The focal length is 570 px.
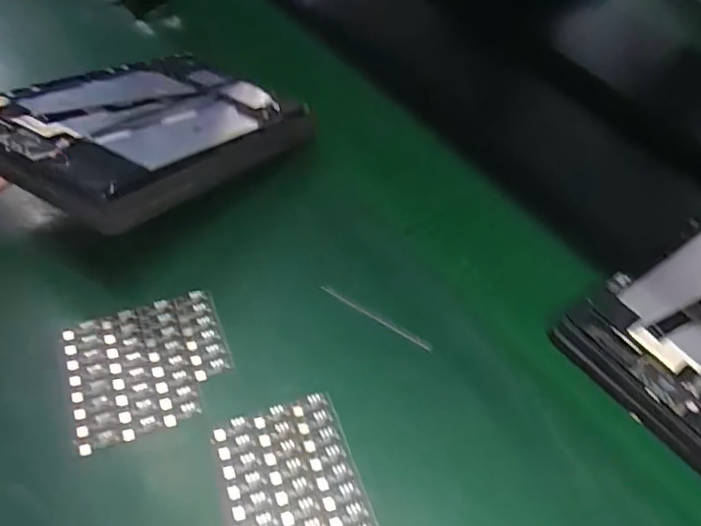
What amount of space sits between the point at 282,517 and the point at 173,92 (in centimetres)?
37.5

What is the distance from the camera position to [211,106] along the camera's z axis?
0.50m

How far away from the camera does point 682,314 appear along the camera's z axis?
412 millimetres

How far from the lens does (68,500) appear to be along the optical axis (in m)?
0.34

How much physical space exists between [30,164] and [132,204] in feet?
0.25

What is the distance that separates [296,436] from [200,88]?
34.2 cm

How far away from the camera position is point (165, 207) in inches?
15.07

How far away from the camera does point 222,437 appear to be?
1.164ft

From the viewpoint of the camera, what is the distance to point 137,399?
1.204 feet

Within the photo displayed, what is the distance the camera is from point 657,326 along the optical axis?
409mm

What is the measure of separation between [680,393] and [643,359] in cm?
3.0

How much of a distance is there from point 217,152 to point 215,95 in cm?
10.9

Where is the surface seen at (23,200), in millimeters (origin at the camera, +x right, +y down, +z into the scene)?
(-227, -43, 393)

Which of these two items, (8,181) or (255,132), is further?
(255,132)

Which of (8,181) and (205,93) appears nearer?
(8,181)

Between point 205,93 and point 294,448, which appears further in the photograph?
point 205,93

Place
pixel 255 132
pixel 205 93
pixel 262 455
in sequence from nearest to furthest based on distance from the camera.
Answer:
pixel 262 455 < pixel 255 132 < pixel 205 93

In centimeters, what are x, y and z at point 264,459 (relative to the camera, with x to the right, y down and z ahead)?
(-5.3, 12.0, 34.9)

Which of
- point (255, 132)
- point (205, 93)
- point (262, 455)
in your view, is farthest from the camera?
point (205, 93)

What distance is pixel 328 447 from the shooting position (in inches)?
14.07

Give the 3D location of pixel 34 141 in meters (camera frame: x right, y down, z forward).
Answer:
(-0.214, -0.082, 0.383)

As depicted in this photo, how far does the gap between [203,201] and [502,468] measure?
0.955 ft

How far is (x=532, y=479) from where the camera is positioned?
38.1 centimetres
